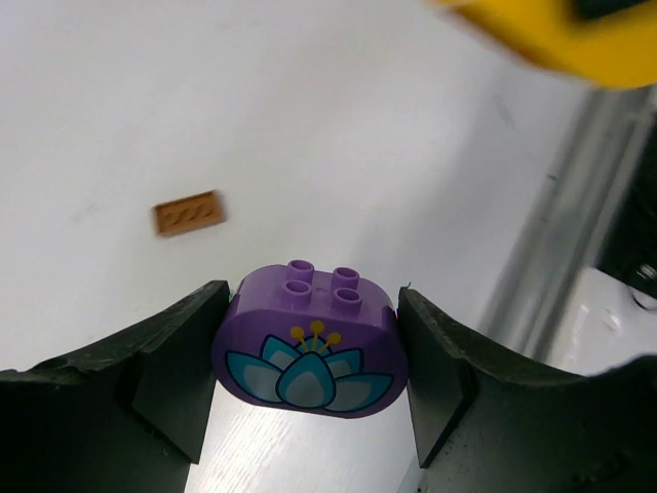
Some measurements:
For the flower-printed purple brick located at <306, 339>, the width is 0.054 m.
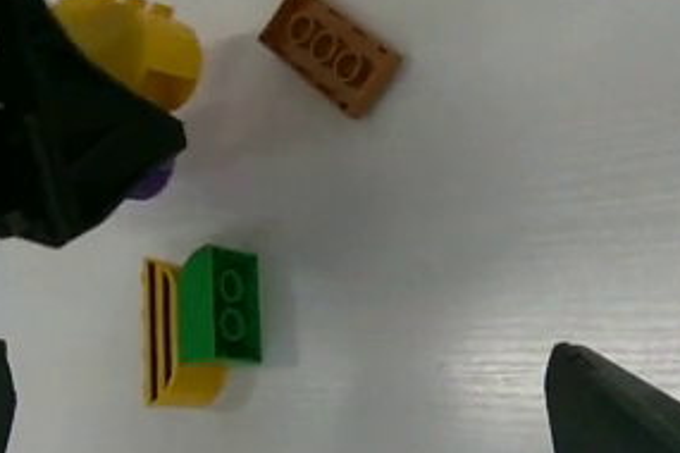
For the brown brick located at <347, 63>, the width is 0.030 m.
